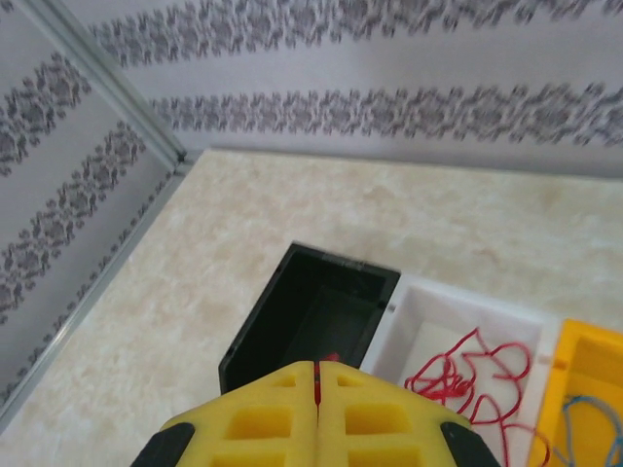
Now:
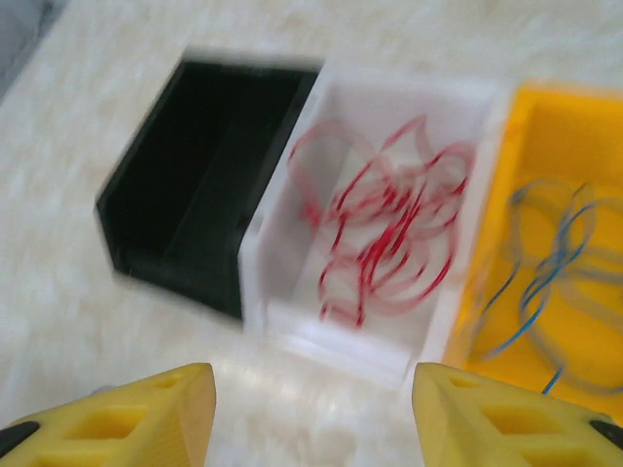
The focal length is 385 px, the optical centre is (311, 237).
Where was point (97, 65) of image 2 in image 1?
[217, 215]
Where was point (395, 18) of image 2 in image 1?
[464, 202]
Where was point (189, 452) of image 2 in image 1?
on the gripper
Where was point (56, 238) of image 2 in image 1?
[176, 366]
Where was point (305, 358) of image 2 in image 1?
out of view
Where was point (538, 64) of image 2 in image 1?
[595, 262]
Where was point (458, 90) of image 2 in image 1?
[513, 314]
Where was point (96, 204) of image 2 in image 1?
[220, 366]
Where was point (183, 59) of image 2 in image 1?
[291, 247]
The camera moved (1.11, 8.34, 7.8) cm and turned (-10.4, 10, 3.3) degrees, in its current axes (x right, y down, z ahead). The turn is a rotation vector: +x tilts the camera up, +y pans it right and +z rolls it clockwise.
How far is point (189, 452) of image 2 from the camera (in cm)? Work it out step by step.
Same point in image 1: it moves with the camera, so can't triangulate
Estimated depth ≈ 7.6 cm
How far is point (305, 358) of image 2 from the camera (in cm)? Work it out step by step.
Same point in image 1: out of view, so can't triangulate
Estimated depth ≈ 26.4 cm
